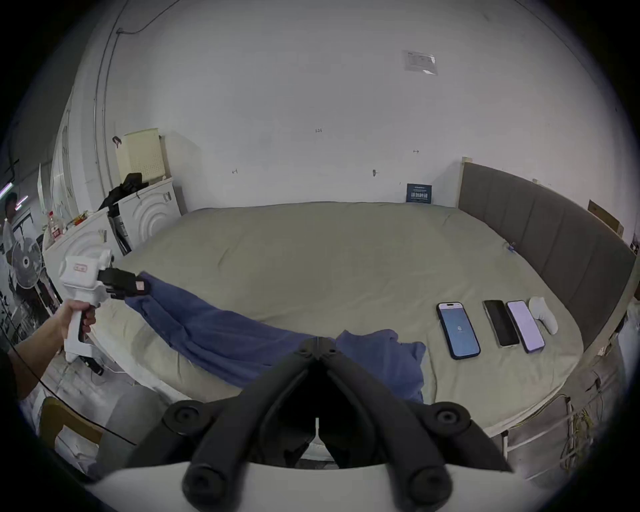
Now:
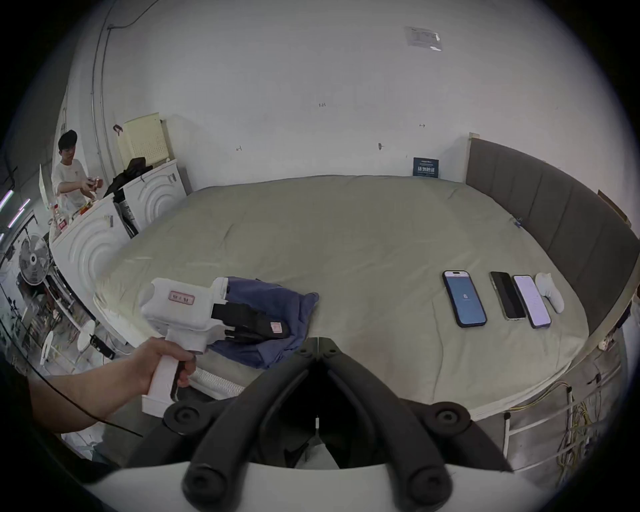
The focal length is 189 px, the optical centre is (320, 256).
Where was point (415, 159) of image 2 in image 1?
[408, 185]
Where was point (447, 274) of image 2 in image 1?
[441, 306]
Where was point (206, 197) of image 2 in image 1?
[201, 218]
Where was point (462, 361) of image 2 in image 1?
[456, 392]
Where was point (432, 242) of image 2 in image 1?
[426, 274]
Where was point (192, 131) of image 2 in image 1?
[189, 150]
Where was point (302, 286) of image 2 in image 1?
[300, 322]
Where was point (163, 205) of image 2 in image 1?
[157, 223]
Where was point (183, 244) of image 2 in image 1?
[177, 268]
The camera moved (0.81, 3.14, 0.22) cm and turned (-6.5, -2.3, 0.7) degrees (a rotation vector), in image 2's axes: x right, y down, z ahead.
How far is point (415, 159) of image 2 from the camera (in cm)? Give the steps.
In image 1: (408, 185)
Lens distortion: too large to triangulate
Depth by eye ≈ 100.8 cm
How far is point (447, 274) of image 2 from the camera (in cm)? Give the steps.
In image 1: (441, 306)
Lens distortion: too large to triangulate
Depth by eye ≈ 37.7 cm
